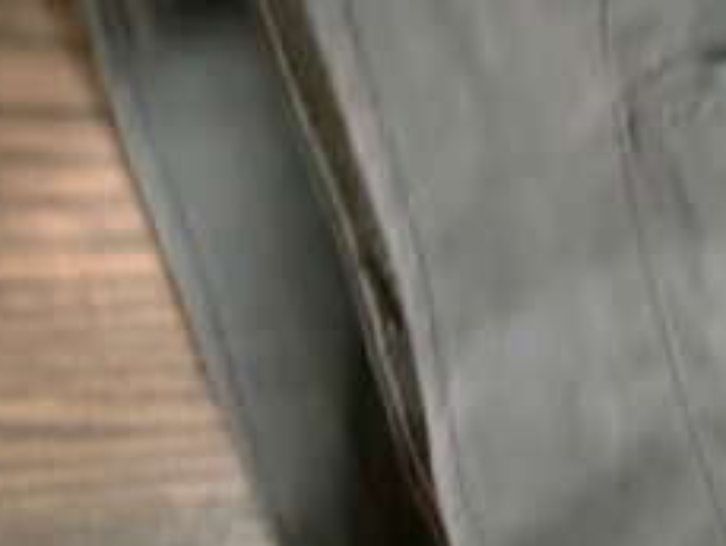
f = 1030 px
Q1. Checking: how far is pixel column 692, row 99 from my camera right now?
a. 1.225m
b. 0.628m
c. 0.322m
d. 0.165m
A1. d

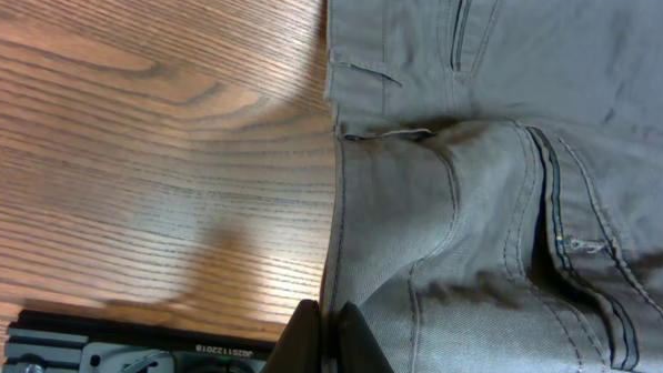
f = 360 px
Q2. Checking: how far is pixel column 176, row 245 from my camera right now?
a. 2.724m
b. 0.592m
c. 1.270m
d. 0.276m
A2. d

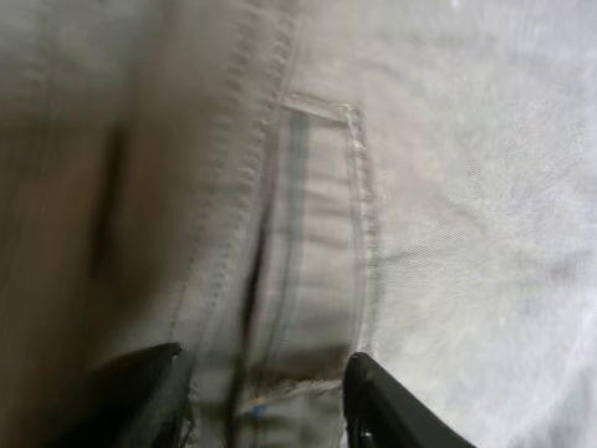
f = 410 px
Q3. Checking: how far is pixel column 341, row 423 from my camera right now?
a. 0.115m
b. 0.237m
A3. a

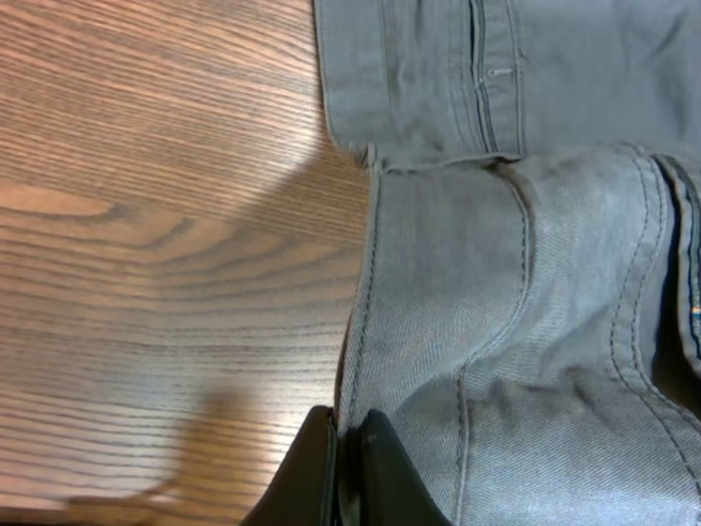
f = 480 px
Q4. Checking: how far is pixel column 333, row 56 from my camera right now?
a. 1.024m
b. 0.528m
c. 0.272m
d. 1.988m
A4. c

